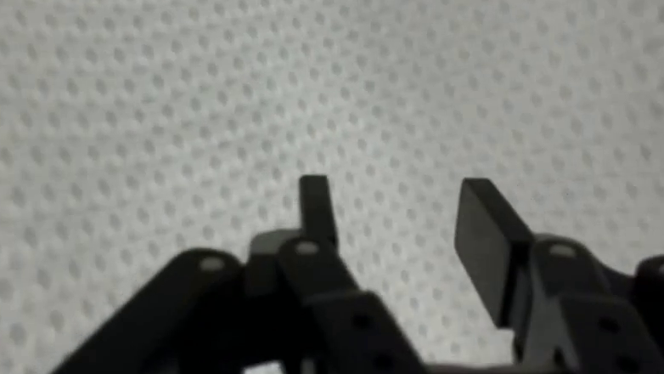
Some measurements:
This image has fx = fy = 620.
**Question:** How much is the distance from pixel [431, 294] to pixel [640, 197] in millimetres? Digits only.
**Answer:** 75

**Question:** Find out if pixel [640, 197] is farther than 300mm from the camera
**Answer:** no

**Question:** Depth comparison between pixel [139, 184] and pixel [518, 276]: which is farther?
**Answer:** pixel [139, 184]

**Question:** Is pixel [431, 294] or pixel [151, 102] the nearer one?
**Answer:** pixel [151, 102]

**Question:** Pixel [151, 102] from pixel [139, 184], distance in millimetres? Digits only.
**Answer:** 24

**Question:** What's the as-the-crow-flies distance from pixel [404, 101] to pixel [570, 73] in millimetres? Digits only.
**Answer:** 56

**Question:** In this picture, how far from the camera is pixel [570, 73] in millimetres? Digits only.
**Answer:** 163

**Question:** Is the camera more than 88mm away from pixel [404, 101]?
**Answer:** yes

